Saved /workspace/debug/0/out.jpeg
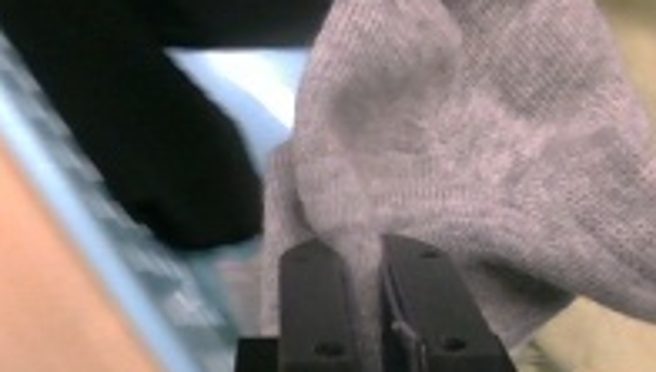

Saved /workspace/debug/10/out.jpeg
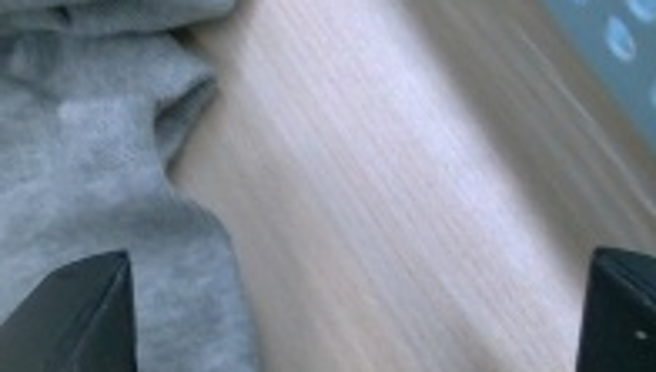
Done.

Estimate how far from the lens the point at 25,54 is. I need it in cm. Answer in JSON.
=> {"result_cm": 17.5}
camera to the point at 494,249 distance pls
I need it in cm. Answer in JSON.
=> {"result_cm": 15.8}
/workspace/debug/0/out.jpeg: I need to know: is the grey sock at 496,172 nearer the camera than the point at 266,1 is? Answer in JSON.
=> {"result": true}
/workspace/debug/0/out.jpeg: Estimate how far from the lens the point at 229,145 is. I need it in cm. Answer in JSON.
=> {"result_cm": 22.7}
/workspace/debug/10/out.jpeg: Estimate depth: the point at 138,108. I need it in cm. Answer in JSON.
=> {"result_cm": 14.5}
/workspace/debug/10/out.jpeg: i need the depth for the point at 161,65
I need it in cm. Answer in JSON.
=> {"result_cm": 16.7}
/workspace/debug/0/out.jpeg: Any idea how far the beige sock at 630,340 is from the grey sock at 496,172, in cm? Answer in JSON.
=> {"result_cm": 9.8}
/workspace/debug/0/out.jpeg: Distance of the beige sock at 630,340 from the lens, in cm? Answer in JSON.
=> {"result_cm": 21.1}
